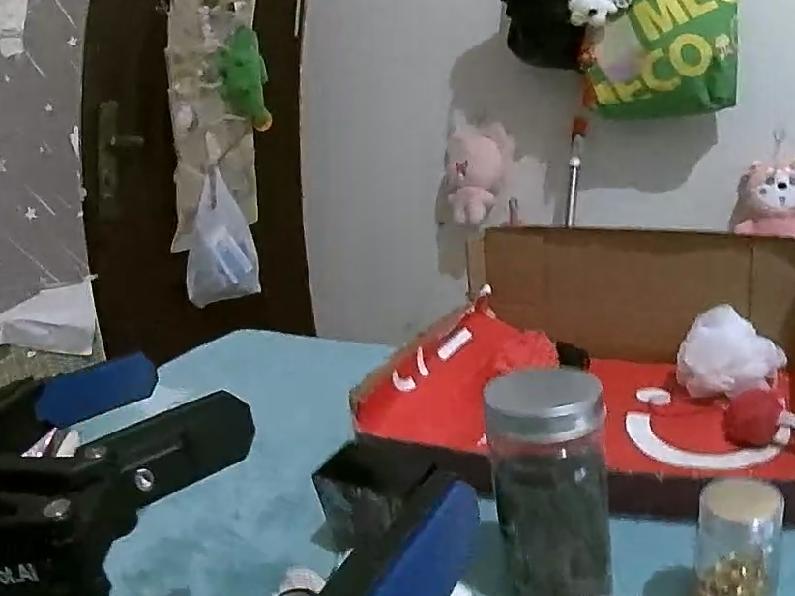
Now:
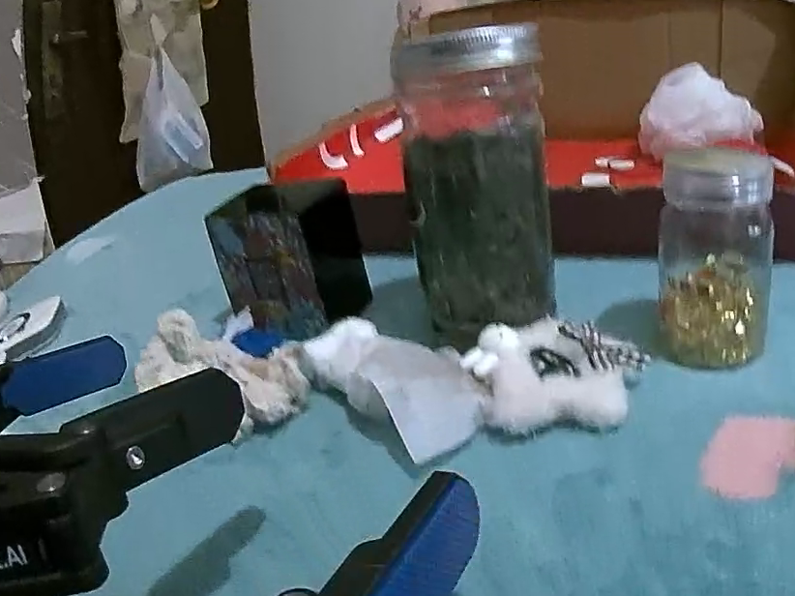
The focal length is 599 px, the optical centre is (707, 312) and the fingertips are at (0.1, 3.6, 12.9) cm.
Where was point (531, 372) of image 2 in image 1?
out of view
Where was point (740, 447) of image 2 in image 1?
out of view
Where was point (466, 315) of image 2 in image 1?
[545, 586]
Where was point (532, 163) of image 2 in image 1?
[598, 490]
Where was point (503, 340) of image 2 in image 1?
out of view
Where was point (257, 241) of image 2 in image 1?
[364, 507]
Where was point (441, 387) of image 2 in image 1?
out of view
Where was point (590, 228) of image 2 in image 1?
[637, 498]
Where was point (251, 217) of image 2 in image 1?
[359, 489]
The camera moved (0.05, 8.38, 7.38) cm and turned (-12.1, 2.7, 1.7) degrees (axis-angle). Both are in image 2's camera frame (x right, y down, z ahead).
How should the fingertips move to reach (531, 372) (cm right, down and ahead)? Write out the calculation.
Same point in image 1: out of view, so can't triangulate
Depth ≈ 19.8 cm
Right of the camera ≈ -6.0 cm
Down from the camera ≈ 2.0 cm
From the fingertips = (right, down, depth) - fingertips = (-6.0, 2.0, 19.8) - (0.1, 3.6, 12.9) = (-6.1, -1.6, 6.9) cm
Between the fingers? no
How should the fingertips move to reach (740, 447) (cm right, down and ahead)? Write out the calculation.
Same point in image 1: out of view, so can't triangulate
Depth ≈ 19.1 cm
Right of the camera = (x - centre x) × depth / focal length = (740 - 707) × 19.1 / 599 = 1.1 cm
Down from the camera = (y - centre y) × depth / focal length = (447 - 312) × 19.1 / 599 = 4.3 cm
From the fingertips = (right, down, depth) - fingertips = (1.1, 4.3, 19.1) - (0.1, 3.6, 12.9) = (1.0, 0.7, 6.2) cm
Between the fingers? no
